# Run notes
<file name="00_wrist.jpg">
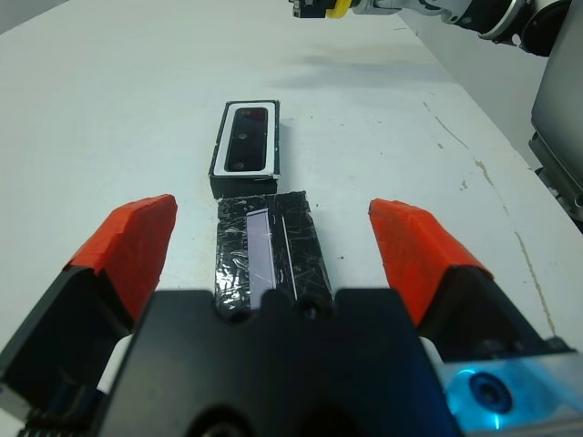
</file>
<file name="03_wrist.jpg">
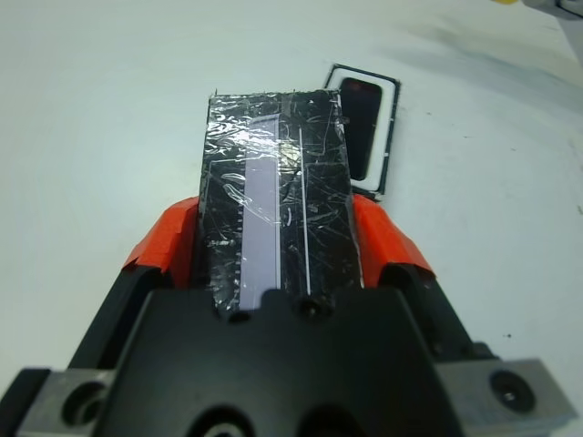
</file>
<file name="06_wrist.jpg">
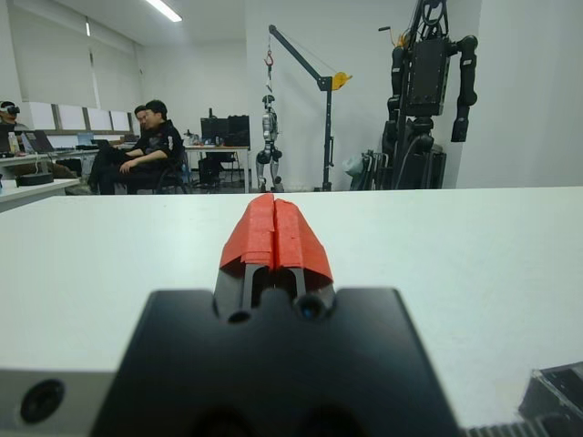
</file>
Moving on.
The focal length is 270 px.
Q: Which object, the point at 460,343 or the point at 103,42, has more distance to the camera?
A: point at 103,42
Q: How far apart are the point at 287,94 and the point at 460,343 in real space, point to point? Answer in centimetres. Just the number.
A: 273
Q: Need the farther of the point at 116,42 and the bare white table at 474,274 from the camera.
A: point at 116,42
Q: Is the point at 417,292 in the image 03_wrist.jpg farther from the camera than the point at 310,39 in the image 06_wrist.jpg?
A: No.
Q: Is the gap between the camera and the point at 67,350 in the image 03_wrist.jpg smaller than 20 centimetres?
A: Yes.
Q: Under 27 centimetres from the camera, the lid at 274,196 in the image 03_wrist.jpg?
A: Yes.
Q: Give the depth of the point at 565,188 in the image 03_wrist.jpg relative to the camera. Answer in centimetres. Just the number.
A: 19
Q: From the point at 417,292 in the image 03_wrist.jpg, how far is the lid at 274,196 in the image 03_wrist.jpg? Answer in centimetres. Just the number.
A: 6
